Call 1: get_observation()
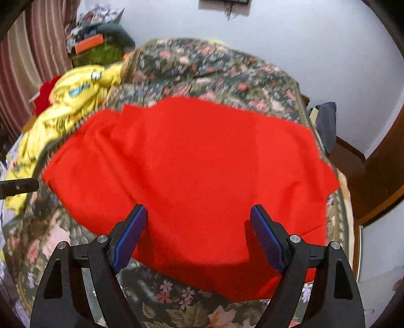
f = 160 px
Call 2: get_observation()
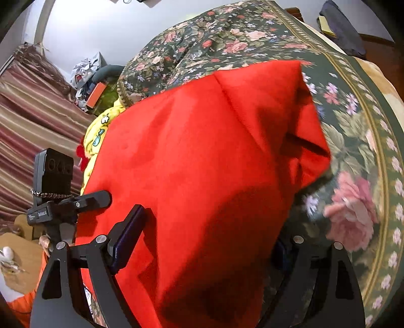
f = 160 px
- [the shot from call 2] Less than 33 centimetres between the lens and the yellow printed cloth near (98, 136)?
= No
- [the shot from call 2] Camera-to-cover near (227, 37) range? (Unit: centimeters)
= 29.1
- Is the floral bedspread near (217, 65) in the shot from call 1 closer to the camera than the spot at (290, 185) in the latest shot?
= No
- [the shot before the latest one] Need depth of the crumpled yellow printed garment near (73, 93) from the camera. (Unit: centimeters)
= 32.1
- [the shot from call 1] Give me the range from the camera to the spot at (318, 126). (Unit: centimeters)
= 99.3
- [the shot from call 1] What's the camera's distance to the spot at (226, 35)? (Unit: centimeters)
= 91.8
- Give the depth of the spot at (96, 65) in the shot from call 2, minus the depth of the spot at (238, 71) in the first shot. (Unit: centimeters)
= 66.5
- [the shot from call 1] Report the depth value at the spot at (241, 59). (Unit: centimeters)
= 47.9
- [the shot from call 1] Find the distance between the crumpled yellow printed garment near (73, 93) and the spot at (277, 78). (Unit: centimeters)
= 70.1
